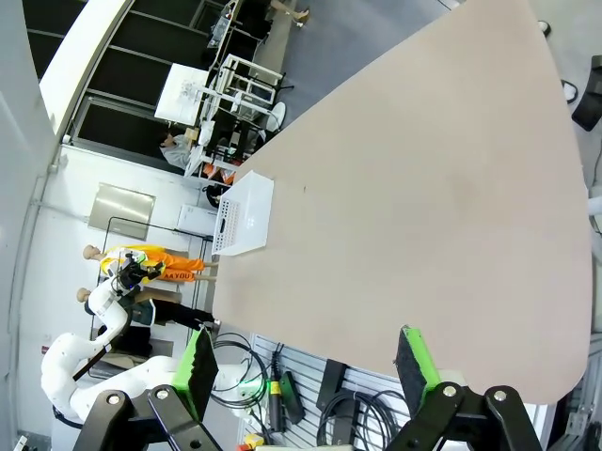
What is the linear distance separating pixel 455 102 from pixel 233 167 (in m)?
3.046

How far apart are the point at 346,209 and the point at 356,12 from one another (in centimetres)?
268.6

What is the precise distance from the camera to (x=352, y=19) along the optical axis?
8.310ft

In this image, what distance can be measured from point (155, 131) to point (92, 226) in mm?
1560

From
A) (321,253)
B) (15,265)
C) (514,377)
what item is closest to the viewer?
(514,377)

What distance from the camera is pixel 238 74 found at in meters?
3.503

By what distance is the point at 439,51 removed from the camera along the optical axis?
1.581 ft

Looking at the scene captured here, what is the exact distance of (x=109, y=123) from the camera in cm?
392.4

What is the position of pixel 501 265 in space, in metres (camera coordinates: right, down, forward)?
(0.228, 0.033, 0.343)

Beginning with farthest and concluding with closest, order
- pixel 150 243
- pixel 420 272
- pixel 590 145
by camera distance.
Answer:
pixel 150 243, pixel 590 145, pixel 420 272

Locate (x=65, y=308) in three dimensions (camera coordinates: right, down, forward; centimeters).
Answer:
(-298.1, 90.8, 349.2)

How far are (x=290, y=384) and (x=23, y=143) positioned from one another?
330.5 cm

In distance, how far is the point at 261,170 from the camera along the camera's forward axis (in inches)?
42.10

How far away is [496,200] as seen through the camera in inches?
14.37

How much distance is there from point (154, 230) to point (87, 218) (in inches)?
36.66

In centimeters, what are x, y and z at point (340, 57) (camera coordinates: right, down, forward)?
(31.6, -150.1, 257.8)

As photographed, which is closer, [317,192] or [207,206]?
[317,192]

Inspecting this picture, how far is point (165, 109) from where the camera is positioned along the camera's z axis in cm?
294.9

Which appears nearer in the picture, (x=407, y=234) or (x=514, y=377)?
(x=514, y=377)

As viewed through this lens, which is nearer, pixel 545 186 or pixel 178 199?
pixel 545 186

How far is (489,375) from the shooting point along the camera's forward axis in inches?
12.66

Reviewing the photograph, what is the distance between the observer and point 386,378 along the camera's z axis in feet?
2.087

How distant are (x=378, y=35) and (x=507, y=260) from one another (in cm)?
238.1
